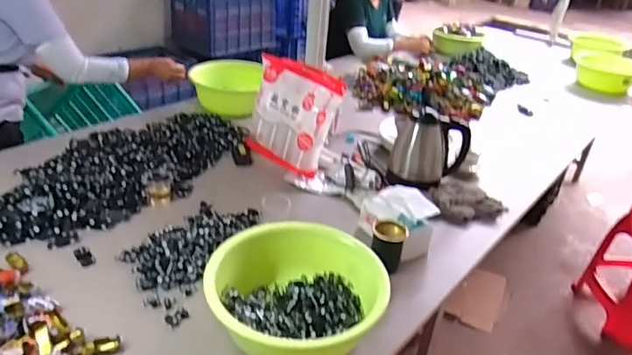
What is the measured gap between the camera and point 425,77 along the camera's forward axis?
81.30 inches

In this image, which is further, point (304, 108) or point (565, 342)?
point (565, 342)

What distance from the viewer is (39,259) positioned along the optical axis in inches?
41.07

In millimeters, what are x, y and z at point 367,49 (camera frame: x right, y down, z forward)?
(261, -653, 2564)

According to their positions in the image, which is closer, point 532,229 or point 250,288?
point 250,288

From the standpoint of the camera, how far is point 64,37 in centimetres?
147.9

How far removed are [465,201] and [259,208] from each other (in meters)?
0.561

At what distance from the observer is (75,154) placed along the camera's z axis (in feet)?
4.371

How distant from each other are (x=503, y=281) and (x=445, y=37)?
4.265 feet

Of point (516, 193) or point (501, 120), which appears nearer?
point (516, 193)

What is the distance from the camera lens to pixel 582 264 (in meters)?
2.488

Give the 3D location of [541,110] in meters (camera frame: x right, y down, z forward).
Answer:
(0.972, -0.289, 2.172)

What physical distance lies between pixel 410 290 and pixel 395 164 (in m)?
0.452

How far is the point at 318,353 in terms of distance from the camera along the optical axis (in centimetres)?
82.9

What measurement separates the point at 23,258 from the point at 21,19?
0.723 metres

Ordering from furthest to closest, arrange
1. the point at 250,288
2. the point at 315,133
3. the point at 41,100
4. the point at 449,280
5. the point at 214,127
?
the point at 41,100 → the point at 214,127 → the point at 315,133 → the point at 449,280 → the point at 250,288

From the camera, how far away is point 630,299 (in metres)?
1.974

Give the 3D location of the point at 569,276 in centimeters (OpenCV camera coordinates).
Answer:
(119.4, 46.8, 237.3)

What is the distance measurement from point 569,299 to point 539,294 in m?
0.134

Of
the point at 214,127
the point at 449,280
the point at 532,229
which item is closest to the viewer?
the point at 449,280

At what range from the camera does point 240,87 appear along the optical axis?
1.973 m

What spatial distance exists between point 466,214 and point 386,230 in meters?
0.310

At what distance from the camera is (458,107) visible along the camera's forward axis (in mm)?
1994
